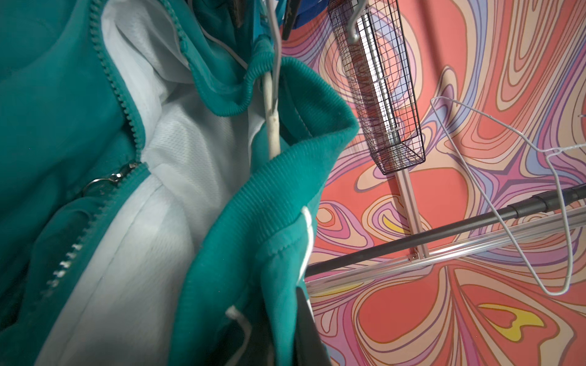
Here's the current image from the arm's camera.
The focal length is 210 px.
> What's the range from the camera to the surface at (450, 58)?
Approximately 56.6 cm
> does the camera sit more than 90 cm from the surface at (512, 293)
No
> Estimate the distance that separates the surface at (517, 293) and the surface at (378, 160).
Approximately 47.2 cm
